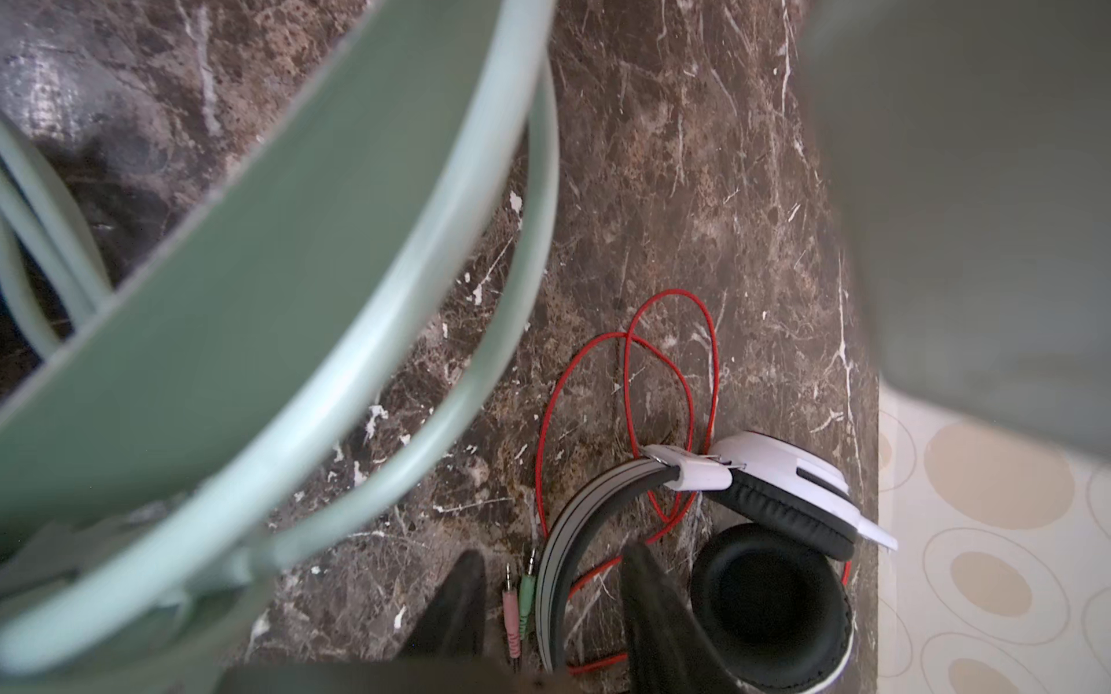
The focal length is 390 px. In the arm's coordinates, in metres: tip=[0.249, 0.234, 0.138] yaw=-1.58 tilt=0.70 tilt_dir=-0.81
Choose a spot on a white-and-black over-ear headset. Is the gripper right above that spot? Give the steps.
White-and-black over-ear headset: pixel (769, 603)
Where the gripper would land: (424, 445)
Error right in the picture ≈ 0.211 m
Error up in the picture ≈ -0.114 m
Picture right, in the arm's axes = (cos(yaw), sin(yaw)) = (cos(-1.58), sin(-1.58)) = (-0.009, -1.000)
Picture up, in the arm's axes = (-sin(yaw), cos(yaw)) = (1.000, -0.009)
Move = error right * picture right + error up * picture up = 0.211 * (-0.009, -1.000) + (-0.114) * (1.000, -0.009) = (-0.116, -0.210) m
Goal = tip + move = (0.249, 0.234) + (-0.116, -0.210) = (0.133, 0.024) m
Distance to move = sqrt((-0.116)^2 + (-0.210)^2) = 0.240 m
Lined up (within 0.02 m)? 0.240 >= 0.02, so no
